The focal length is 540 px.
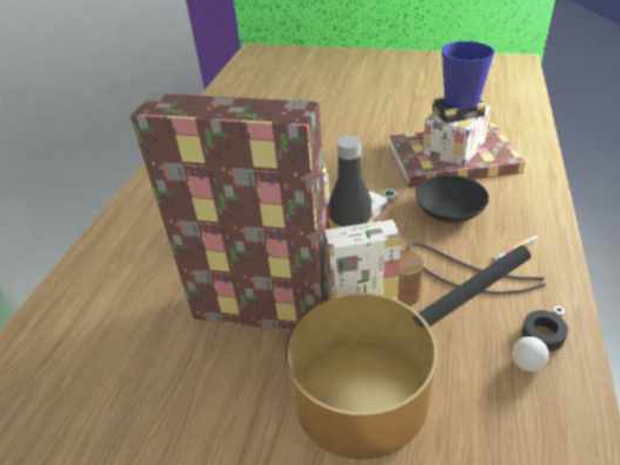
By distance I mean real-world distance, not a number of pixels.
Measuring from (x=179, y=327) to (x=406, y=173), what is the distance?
0.497m

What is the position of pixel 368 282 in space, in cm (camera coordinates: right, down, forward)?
(7.5, 6.3, 68.4)

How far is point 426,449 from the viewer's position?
604mm

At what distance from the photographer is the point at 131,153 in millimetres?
2792

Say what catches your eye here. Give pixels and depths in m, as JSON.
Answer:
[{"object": "pot", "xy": [373, 365], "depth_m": 0.693}, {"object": "box", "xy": [363, 259], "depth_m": 0.659}]

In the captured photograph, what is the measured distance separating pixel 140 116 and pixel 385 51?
108.0 centimetres

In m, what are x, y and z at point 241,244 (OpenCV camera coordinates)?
(-0.082, 0.014, 0.664)

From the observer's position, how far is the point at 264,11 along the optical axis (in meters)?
1.537

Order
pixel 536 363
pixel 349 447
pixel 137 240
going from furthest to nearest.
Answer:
pixel 137 240
pixel 536 363
pixel 349 447

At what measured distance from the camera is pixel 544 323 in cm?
72.1

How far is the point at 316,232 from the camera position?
628 millimetres

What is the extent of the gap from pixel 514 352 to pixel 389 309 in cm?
16.6

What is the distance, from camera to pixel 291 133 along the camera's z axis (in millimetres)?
548

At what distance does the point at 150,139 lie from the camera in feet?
1.945

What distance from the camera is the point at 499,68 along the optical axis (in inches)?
54.38

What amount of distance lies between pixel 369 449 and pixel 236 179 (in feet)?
1.082

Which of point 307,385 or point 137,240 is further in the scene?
point 137,240

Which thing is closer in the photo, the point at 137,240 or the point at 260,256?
the point at 260,256
